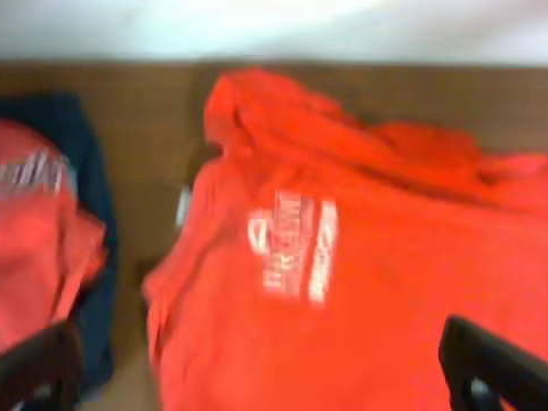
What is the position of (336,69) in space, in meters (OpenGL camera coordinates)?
(0.074, 0.163, -0.444)

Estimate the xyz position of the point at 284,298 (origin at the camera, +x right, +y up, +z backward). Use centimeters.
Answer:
(1.1, -9.3, -37.1)

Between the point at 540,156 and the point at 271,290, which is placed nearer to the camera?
the point at 271,290

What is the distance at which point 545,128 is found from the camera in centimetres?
43.4

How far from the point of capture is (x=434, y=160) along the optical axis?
0.389 meters

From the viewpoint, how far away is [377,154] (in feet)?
1.250

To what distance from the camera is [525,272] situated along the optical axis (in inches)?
15.28

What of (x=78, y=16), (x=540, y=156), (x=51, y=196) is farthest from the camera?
(x=540, y=156)

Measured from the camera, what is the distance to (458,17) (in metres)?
0.383

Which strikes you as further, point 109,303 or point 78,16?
point 78,16

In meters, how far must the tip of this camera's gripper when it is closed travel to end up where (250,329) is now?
0.281

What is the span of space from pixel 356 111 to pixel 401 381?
0.945ft

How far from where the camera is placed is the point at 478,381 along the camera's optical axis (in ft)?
0.265

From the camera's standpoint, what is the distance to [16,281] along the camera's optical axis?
275mm

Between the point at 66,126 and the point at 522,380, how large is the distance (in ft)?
1.324

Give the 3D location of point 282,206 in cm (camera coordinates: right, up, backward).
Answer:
(0.9, -0.1, -39.5)

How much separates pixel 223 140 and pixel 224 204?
71 mm

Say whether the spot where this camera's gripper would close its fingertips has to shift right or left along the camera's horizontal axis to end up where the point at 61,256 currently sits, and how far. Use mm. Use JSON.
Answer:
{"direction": "left", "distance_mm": 170}

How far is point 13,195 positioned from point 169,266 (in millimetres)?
151

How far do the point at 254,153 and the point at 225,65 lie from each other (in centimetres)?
12.6

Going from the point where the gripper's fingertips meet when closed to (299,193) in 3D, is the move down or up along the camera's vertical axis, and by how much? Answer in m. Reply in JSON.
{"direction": "up", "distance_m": 0.047}

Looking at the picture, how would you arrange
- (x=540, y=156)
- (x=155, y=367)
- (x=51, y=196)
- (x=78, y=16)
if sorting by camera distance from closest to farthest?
(x=51, y=196)
(x=155, y=367)
(x=78, y=16)
(x=540, y=156)

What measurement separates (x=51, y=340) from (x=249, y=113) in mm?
335

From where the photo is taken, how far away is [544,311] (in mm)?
378

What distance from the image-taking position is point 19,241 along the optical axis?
0.928 ft

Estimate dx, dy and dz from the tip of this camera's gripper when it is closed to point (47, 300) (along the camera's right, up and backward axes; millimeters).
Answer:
(-173, -40, -186)

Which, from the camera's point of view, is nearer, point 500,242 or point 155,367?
point 155,367
